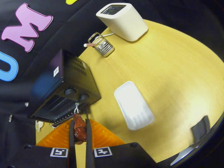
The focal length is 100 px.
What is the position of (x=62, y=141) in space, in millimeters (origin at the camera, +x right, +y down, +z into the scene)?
(-43, 66, 80)

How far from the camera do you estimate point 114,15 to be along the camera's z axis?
308 mm

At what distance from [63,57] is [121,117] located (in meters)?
0.33

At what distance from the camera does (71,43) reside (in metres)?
0.70

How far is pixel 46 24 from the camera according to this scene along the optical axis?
512mm

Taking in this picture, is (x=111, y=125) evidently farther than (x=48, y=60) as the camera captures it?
No

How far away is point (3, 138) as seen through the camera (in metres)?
0.50

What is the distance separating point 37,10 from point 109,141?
33.33 inches

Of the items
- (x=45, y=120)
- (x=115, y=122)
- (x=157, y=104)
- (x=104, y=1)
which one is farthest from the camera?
(x=104, y=1)

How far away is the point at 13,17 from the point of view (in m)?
0.32

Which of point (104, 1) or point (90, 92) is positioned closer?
point (90, 92)

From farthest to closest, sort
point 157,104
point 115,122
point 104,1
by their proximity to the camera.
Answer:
point 104,1
point 115,122
point 157,104

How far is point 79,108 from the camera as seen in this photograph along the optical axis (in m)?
0.40

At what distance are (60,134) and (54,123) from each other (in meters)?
0.45

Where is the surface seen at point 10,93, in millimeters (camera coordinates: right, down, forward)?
(-949, 131, 661)

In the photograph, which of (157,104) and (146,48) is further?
(146,48)

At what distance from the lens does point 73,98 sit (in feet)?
1.11

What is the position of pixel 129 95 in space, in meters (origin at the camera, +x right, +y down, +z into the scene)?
(0.055, 0.038, 0.309)

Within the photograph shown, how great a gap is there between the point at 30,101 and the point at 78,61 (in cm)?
34.1

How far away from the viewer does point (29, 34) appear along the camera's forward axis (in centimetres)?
48.9

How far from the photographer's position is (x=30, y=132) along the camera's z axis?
0.82 metres

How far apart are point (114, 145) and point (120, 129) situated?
0.25 metres

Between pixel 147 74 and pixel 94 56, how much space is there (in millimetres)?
354
